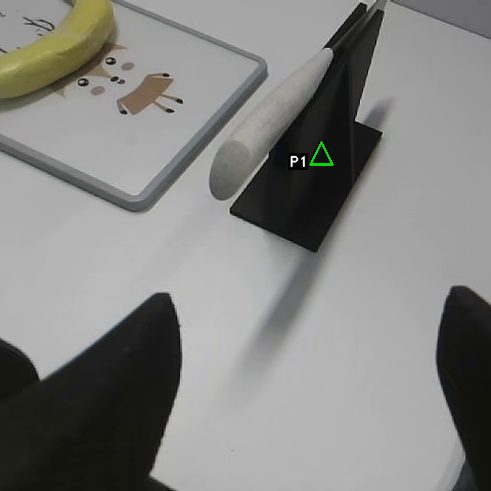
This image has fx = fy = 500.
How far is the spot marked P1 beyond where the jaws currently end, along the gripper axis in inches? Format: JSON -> {"result_in": 11.2}
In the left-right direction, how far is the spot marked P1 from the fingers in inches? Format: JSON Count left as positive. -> {"left_in": -0.5}
